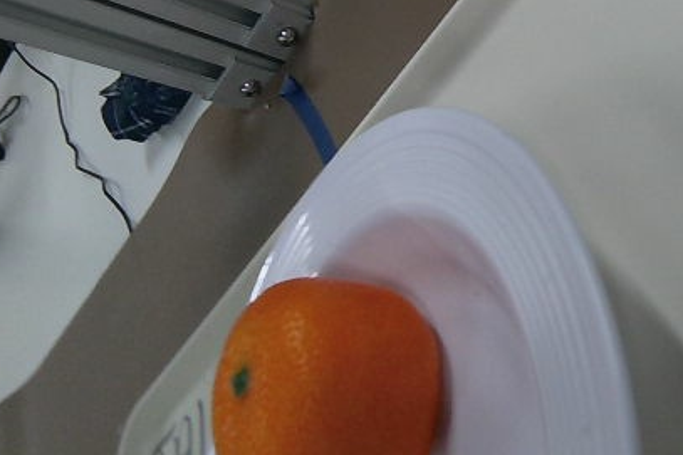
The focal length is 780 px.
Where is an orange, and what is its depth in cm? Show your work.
Position in the image: (328, 383)
Edges: (213, 397), (440, 397)
Apparent span = 440 - 213 = 227 px
True span ≈ 6.0 cm
Depth = focal length · true span / apparent span = 780 · 6.0 / 227 = 20.6 cm
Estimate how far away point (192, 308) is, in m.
0.380
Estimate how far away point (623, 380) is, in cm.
13.8
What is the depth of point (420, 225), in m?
0.211
